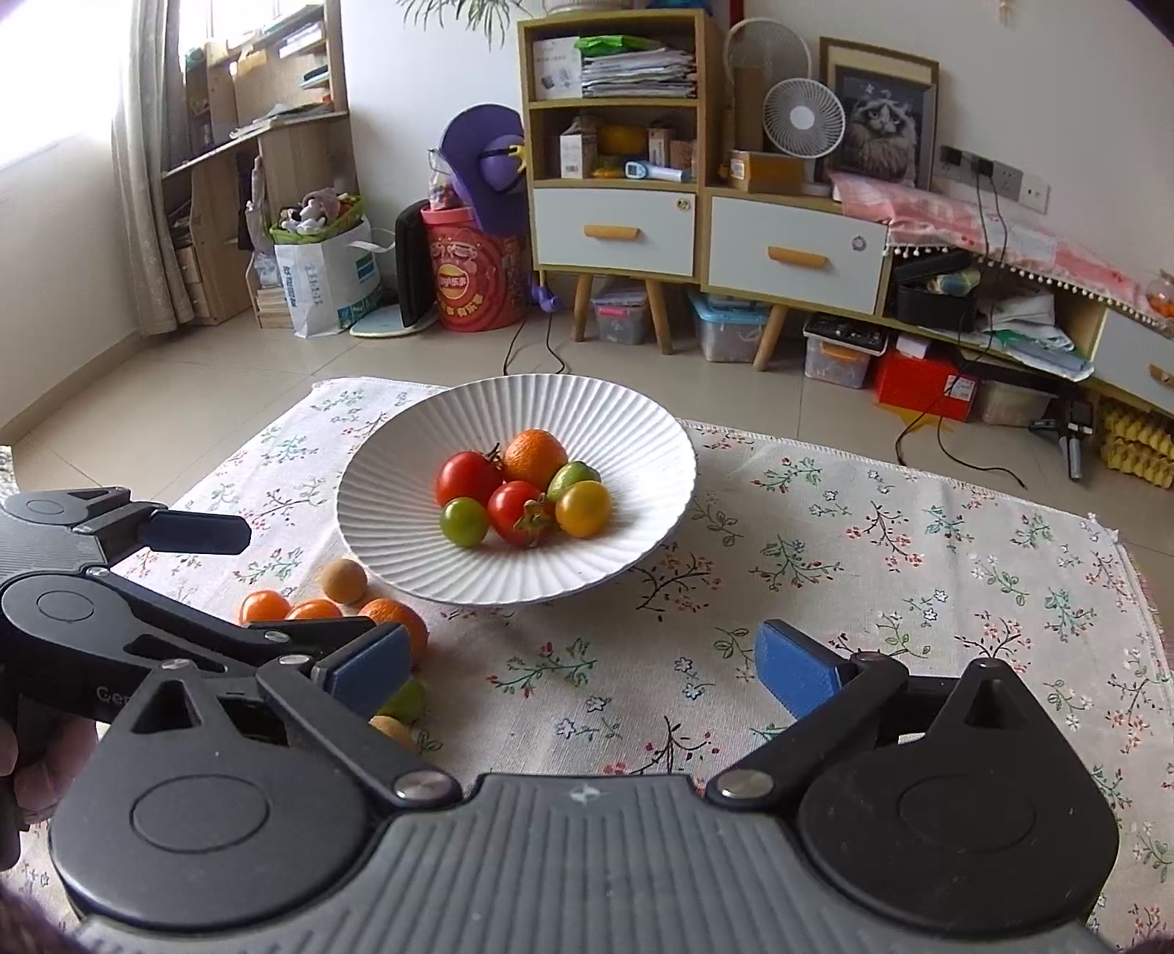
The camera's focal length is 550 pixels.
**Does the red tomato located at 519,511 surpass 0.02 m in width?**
Yes.

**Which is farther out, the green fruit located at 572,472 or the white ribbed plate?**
the white ribbed plate

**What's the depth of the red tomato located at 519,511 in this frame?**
Close to 0.283 m.

